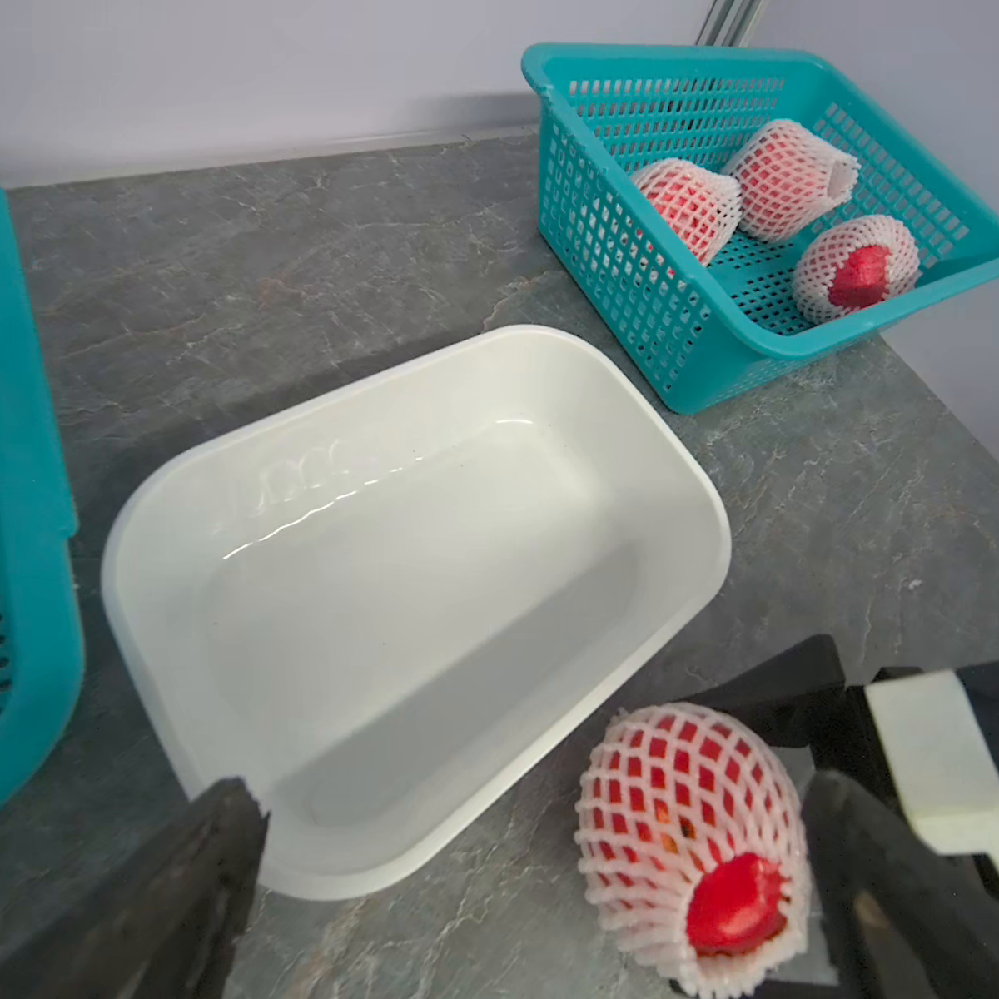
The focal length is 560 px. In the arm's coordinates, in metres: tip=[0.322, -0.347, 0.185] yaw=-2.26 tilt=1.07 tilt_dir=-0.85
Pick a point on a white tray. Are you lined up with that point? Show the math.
White tray: pixel (392, 577)
Where the gripper would land if lowered straight down: (426, 846)
Error right in the picture ≈ -0.018 m
Error up in the picture ≈ 0.112 m
Picture right, in the arm's axes = (cos(yaw), sin(yaw)) = (cos(-2.26), sin(-2.26)) = (-0.636, -0.772)
Picture up, in the arm's axes = (-sin(yaw), cos(yaw)) = (0.772, -0.636)
Move = error right × picture right + error up × picture up = -0.018 × (-0.636, -0.772) + 0.112 × (0.772, -0.636) = (0.098, -0.057) m
Target = tip + move = (0.322, -0.347) + (0.098, -0.057) = (0.420, -0.404) m
Distance to move = √(0.098² + (-0.057)²) = 0.113 m
Lined up (within 0.02 m)? 0.113 ≥ 0.02, so no
